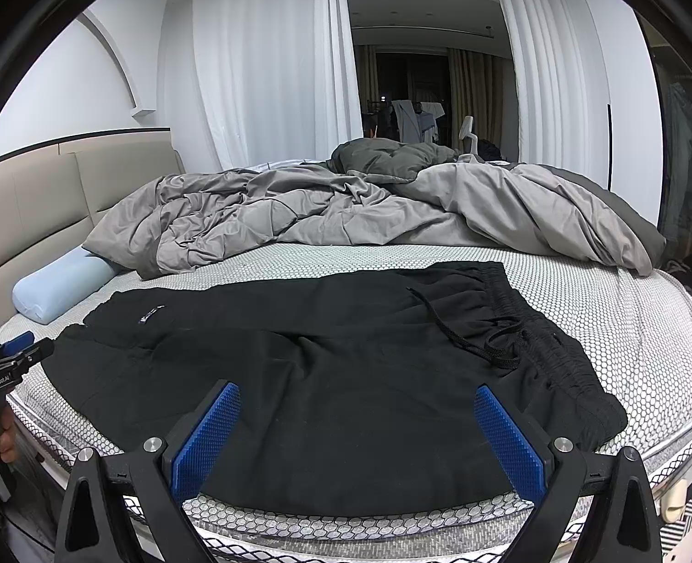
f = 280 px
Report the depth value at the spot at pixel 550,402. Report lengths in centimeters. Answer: Estimated at 18.6 centimetres.
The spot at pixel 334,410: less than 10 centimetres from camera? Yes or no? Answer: No.
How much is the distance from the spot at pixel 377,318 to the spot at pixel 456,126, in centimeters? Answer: It comes to 387.4 centimetres.
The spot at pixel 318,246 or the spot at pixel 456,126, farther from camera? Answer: The spot at pixel 456,126 is further away.
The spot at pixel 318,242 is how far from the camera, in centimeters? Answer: Estimated at 77.1 centimetres.
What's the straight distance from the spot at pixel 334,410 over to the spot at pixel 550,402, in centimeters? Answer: Estimated: 19.4 centimetres.
